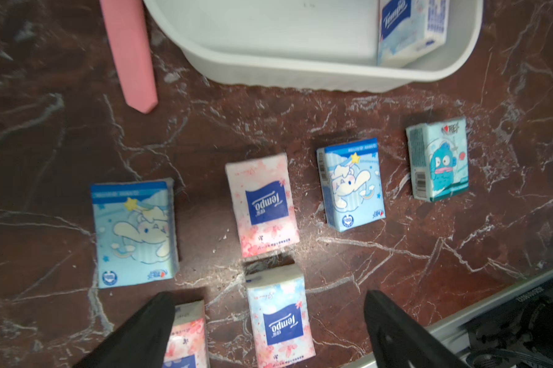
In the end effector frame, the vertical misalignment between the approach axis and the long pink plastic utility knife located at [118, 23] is 11.9 cm up.
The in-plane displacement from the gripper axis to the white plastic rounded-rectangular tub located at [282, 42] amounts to 1.3 cm to the right and 11.0 cm up.
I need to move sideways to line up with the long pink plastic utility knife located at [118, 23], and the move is 11.6 cm to the left.
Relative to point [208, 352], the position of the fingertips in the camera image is higher.
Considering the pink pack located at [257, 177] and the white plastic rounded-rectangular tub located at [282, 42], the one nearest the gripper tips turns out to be the pink pack.
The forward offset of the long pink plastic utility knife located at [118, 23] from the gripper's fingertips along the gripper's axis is 13.3 cm.
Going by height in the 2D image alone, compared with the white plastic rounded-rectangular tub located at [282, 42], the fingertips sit lower.
